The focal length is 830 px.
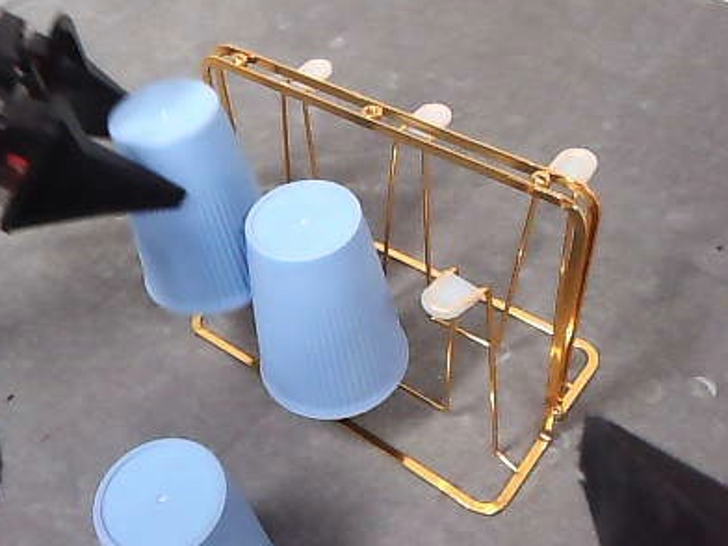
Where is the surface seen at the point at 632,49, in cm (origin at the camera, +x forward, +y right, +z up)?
(70.7, 21.9, 18.4)

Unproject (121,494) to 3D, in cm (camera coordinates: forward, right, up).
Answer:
(33.9, -9.9, -9.1)

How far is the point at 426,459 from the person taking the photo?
468 millimetres

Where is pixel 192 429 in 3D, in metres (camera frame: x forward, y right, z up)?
(0.490, -0.101, -0.093)

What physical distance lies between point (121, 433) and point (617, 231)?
1.129 feet

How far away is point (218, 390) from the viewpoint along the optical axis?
50.6cm

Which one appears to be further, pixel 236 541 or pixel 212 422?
pixel 212 422

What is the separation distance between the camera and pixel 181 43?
0.77 metres

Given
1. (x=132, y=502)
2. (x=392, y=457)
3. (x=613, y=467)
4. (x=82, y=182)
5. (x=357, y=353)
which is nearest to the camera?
(x=613, y=467)

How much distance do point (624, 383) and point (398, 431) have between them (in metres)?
0.13

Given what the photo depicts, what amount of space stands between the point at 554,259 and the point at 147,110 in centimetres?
28.6

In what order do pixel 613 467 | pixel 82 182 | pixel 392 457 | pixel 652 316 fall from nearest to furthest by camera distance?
1. pixel 613 467
2. pixel 82 182
3. pixel 392 457
4. pixel 652 316

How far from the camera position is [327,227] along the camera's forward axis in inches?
15.15

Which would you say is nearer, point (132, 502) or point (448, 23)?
point (132, 502)

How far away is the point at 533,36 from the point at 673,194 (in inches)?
8.45

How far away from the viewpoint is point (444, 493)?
0.45 metres

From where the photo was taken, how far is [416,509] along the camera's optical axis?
1.473 feet

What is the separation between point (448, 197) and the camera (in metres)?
0.61

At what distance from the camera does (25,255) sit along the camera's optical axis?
1.955ft

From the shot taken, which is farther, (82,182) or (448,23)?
(448,23)

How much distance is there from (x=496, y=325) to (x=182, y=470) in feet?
0.80

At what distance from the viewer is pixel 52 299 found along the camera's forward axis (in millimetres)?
566

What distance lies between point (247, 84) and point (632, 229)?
0.34m
